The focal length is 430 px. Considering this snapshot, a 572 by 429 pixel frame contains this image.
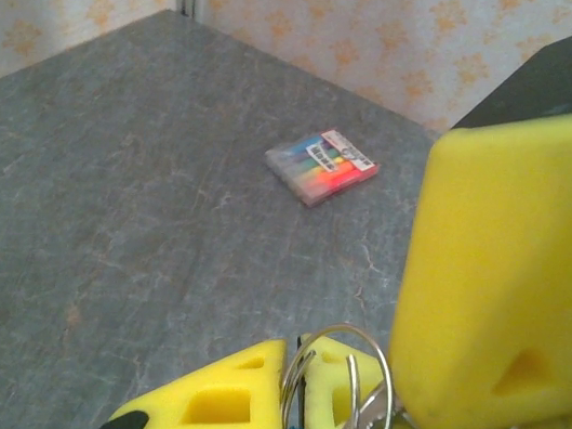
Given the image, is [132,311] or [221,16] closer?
[132,311]

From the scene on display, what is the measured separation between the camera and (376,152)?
63.7 cm

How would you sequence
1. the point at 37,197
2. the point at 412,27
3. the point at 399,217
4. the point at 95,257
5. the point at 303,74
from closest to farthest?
the point at 95,257, the point at 37,197, the point at 399,217, the point at 412,27, the point at 303,74

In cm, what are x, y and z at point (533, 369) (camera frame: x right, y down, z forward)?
(2.4, 1.5, 4.1)

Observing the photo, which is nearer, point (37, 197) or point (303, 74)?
point (37, 197)

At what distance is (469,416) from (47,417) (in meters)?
0.374

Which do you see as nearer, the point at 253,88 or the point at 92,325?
the point at 92,325

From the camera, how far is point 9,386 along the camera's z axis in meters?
0.340

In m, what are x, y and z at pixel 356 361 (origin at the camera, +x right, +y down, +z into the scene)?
(0.013, 0.027, 0.078)

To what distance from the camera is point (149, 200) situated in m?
0.491

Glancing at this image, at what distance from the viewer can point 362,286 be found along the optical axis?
1.535 feet

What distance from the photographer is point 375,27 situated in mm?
711

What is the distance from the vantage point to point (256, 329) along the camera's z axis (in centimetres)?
41.1

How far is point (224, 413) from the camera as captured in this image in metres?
0.075

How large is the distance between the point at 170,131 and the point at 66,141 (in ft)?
0.418

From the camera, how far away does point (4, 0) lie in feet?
1.801

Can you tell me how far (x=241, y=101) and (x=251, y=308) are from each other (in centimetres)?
35.5

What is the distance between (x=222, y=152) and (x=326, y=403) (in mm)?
524

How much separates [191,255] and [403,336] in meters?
0.413

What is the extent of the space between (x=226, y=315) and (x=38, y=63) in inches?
19.26

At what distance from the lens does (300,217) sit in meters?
0.519

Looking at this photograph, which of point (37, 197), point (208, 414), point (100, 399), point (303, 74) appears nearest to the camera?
point (208, 414)

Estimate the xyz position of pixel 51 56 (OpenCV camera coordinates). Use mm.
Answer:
(-357, -239, 641)
